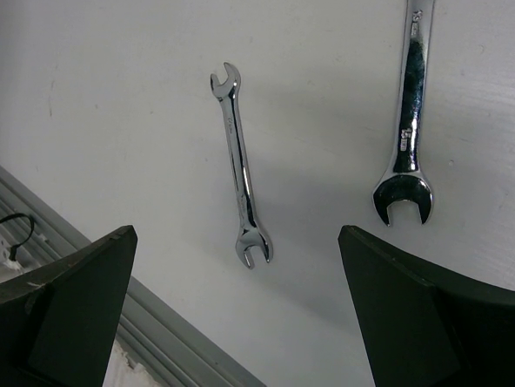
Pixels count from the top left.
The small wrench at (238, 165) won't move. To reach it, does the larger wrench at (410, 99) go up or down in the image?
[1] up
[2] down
2
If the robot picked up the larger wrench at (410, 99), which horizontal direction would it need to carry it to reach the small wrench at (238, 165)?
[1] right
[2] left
2
